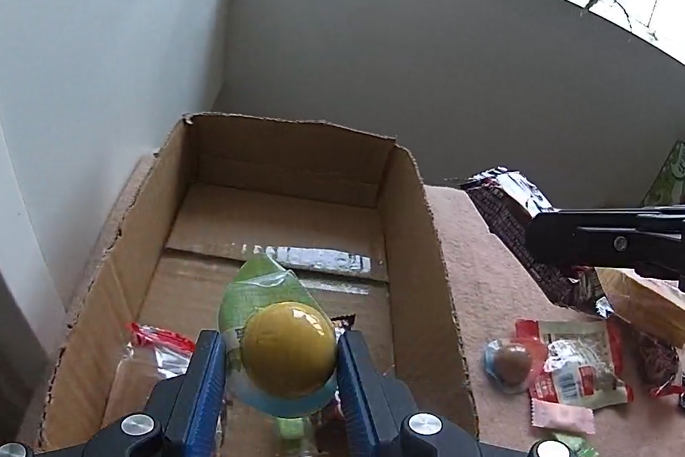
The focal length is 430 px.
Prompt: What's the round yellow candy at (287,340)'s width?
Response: It measures about 2.6 cm.

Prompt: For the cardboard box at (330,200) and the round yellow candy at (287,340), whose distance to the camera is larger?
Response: The cardboard box is further away.

